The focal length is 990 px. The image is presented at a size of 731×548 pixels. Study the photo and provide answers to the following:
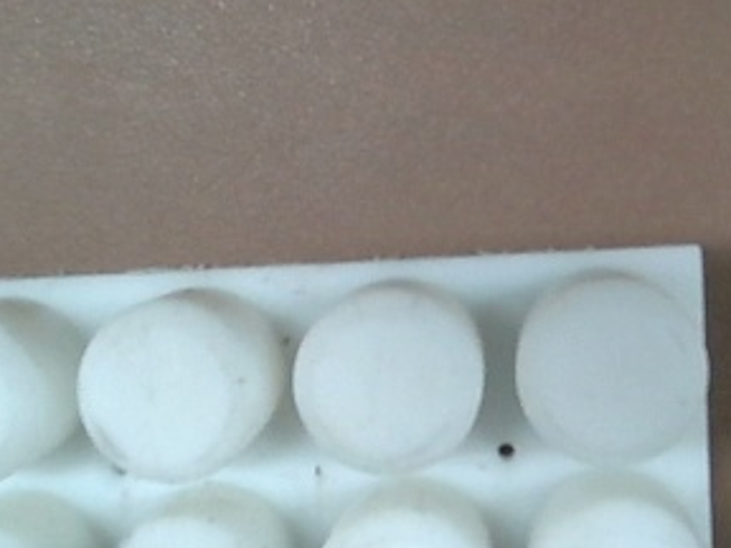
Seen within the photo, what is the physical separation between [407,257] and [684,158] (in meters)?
0.049

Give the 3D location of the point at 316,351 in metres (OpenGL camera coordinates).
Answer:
(-0.007, -0.011, -0.145)

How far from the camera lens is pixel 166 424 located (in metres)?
0.149

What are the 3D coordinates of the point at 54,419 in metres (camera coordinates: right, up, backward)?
(-0.048, -0.022, -0.158)

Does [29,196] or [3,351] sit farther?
[29,196]

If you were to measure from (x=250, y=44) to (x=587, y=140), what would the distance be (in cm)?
5.8

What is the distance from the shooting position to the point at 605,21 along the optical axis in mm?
155

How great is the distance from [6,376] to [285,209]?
50 mm

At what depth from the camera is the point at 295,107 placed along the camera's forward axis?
0.165 m

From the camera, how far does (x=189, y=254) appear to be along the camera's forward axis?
0.174 m

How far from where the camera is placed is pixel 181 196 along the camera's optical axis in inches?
6.73

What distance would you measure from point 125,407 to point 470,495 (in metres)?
0.055

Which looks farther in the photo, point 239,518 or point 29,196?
point 29,196

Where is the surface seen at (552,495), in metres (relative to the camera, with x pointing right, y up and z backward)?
(0.029, -0.035, -0.154)

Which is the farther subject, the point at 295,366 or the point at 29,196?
the point at 29,196

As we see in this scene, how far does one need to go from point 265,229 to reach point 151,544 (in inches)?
2.09

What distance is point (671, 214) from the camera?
0.158 metres

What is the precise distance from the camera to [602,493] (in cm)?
14.5

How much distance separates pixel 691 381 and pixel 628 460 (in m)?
0.015

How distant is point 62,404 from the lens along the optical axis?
0.159m

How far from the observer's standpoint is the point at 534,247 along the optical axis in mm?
164
